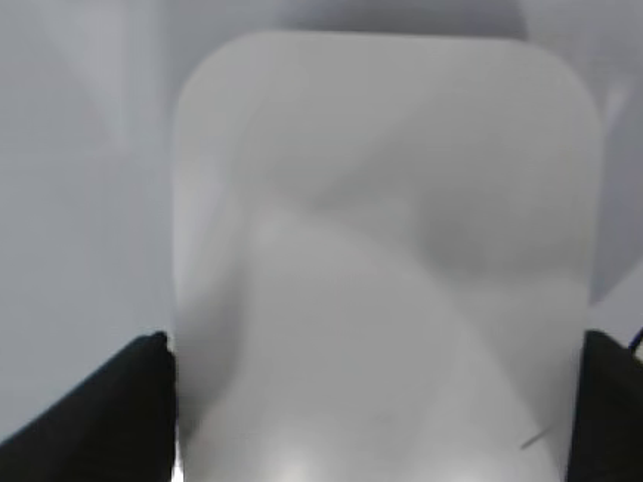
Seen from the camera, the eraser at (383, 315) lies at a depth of 11.2 centimeters.
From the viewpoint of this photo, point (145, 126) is 13.1 centimeters away.
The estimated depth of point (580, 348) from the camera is 10.8 centimeters.
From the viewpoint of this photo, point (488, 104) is 10.5 centimeters away.
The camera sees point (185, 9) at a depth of 12.3 centimeters.
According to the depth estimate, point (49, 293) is 14.4 centimeters from the camera.
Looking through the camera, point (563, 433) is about 11.2 centimeters away.
